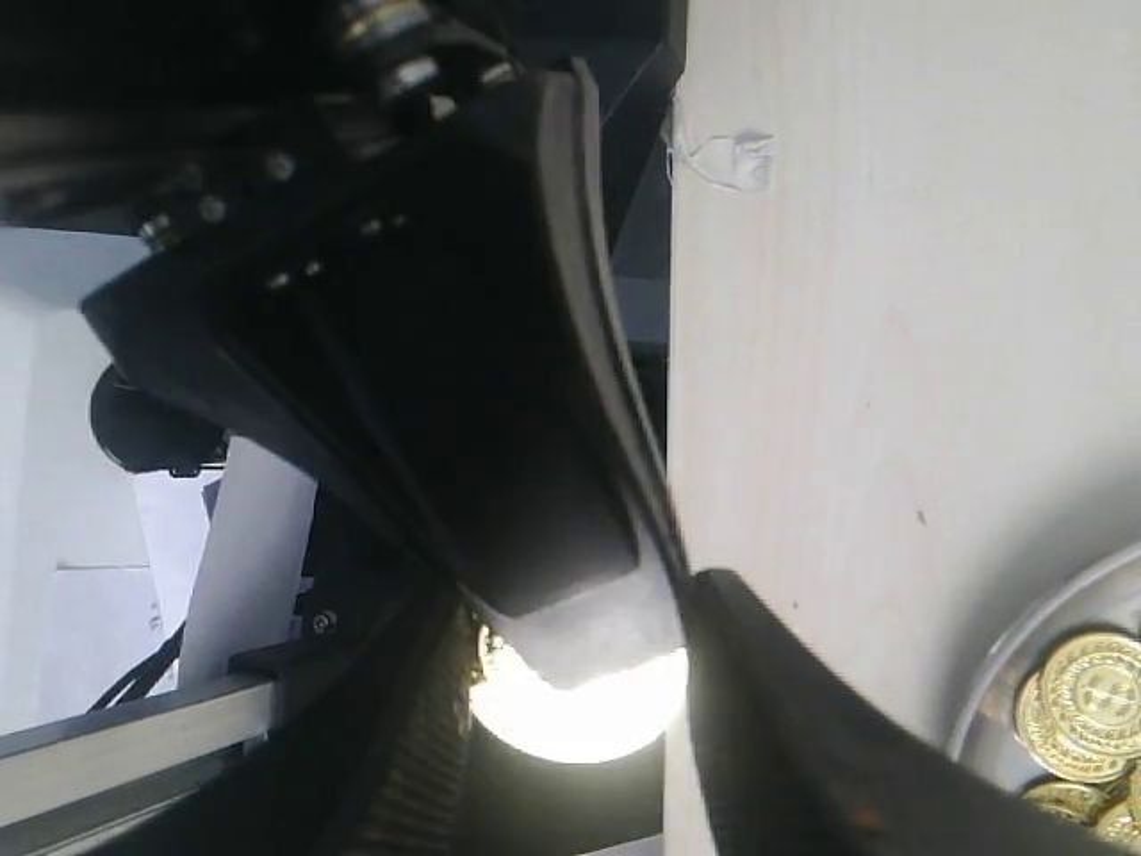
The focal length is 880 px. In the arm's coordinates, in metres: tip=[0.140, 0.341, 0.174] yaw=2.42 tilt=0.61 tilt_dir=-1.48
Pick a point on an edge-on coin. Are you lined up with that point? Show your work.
Edge-on coin: at (1072, 801)
Spot straight below the gripper: (579, 640)
Error right in the image ≈ 0.070 m
Error up in the image ≈ -0.072 m
Image right, in the arm's axes = (cos(yaw), sin(yaw)) = (cos(2.42), sin(2.42)) = (-0.751, 0.661)
Image up, in the arm's axes = (-sin(yaw), cos(yaw)) = (-0.661, -0.751)
Move = error right × image right + error up × image up = 0.070 × (-0.751, 0.661) + (-0.072) × (-0.661, -0.751) = (-0.005, 0.100) m
Target = tip + move = (0.140, 0.341) + (-0.005, 0.100) = (0.135, 0.441) m
Distance to move = √((-0.005)² + 0.100²) = 0.100 m
Lined up (within 0.02 m)? 0.100 ≥ 0.02, so no
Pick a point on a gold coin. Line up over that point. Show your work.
Gold coin: at (1075, 765)
Spot straight below the gripper: (579, 640)
Error right in the image ≈ 0.070 m
Error up in the image ≈ -0.062 m
Image right, in the arm's axes = (cos(yaw), sin(yaw)) = (cos(2.42), sin(2.42)) = (-0.751, 0.661)
Image up, in the arm's axes = (-sin(yaw), cos(yaw)) = (-0.661, -0.751)
Move = error right × image right + error up × image up = 0.070 × (-0.751, 0.661) + (-0.062) × (-0.661, -0.751) = (-0.012, 0.093) m
Target = tip + move = (0.140, 0.341) + (-0.012, 0.093) = (0.128, 0.434) m
Distance to move = √((-0.012)² + 0.093²) = 0.094 m
Lined up already (within 0.02 m)? 0.094 ≥ 0.02, so no
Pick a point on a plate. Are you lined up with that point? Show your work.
Plate: at (1099, 598)
Spot straight below the gripper: (579, 640)
Error right in the image ≈ 0.076 m
Error up in the image ≈ -0.014 m, after correcting for the viewing angle (in raw pixels, the point is above the landing spot)
Image right, in the arm's axes = (cos(yaw), sin(yaw)) = (cos(2.42), sin(2.42)) = (-0.751, 0.661)
Image up, in the arm's axes = (-sin(yaw), cos(yaw)) = (-0.661, -0.751)
Move = error right × image right + error up × image up = 0.076 × (-0.751, 0.661) + (-0.014) × (-0.661, -0.751) = (-0.048, 0.061) m
Target = tip + move = (0.140, 0.341) + (-0.048, 0.061) = (0.092, 0.402) m
Distance to move = √((-0.048)² + 0.061²) = 0.078 m
Lined up (within 0.02 m)? 0.078 ≥ 0.02, so no
